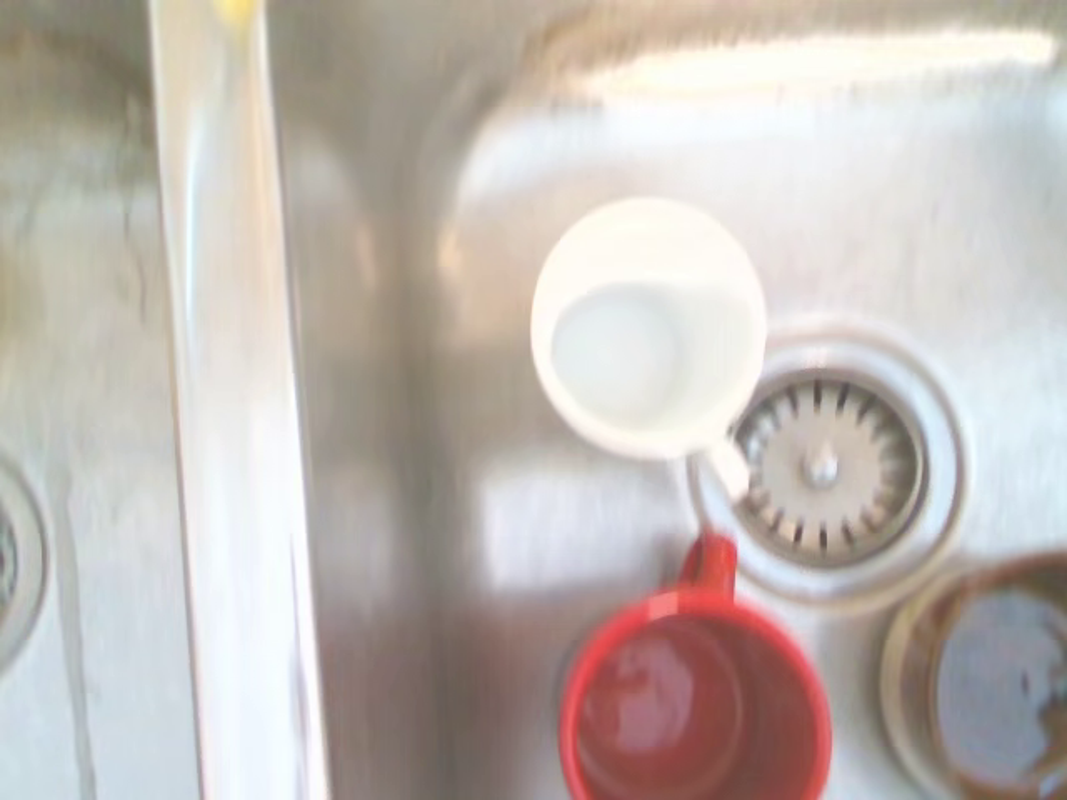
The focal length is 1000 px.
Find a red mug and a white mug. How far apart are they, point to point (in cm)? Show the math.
Red mug: at (694, 700), depth ~ 42.5 cm
White mug: at (651, 307), depth ~ 42.1 cm
Gap across the image ~ 16.8 cm
Depth gap = 42.5 - 42.1 = 0.4 cm
Distance = sqrt(gap across the image**2 + depth gap**2) = sqrt(16.8**2 + 0.4**2) = 16.8 cm
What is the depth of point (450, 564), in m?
0.428
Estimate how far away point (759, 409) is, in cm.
44.4
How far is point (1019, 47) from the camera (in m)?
0.450
